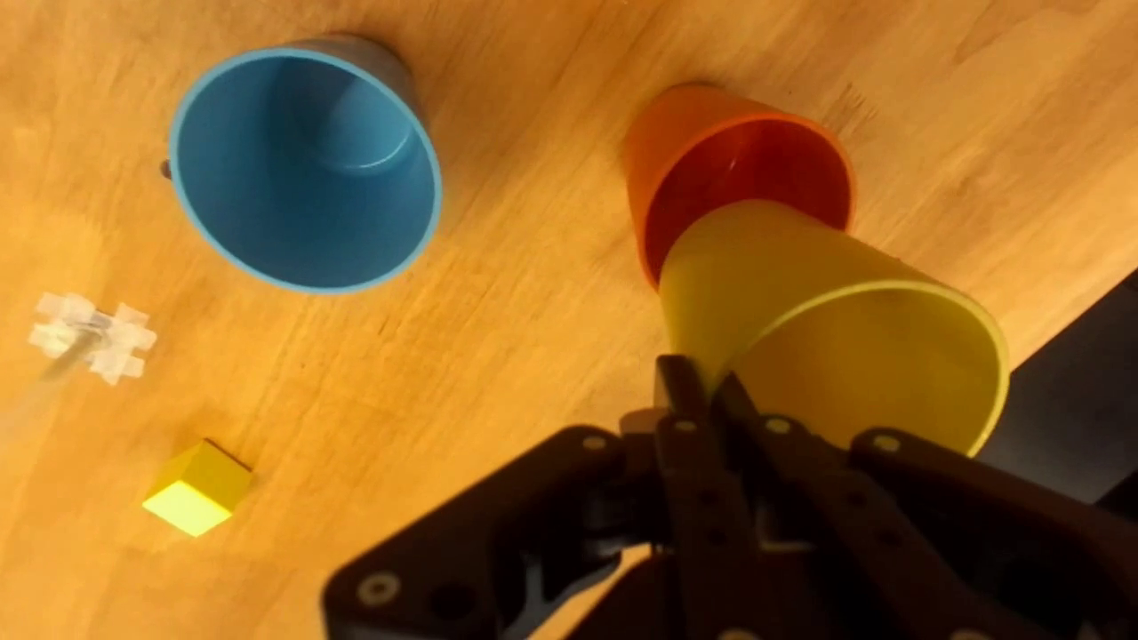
1. If the image were spun a whole turn in its own plane, would the red-orange cup @ (x=721, y=152) lie to the right or left of the yellow cube @ (x=199, y=490)?
[A] left [B] right
B
2. The arm nudges the yellow cup @ (x=859, y=348) directly toward the yellow cube @ (x=199, y=490). In which image direction does the yellow cup @ (x=859, y=348) move, left or right?
[A] left [B] right
A
3. Would taping a card over the right half of the image leave the yellow cup @ (x=859, y=348) mostly uncovered?
[A] yes [B] no
B
4. If the red-orange cup @ (x=721, y=152) were exchanged with the blue cup @ (x=306, y=176), would the red-orange cup @ (x=721, y=152) have to travel leftward in the camera's view?
[A] yes [B] no
A
5. Would turning the camera right swing it toward or away from the blue cup @ (x=306, y=176)?
[A] toward [B] away from
B
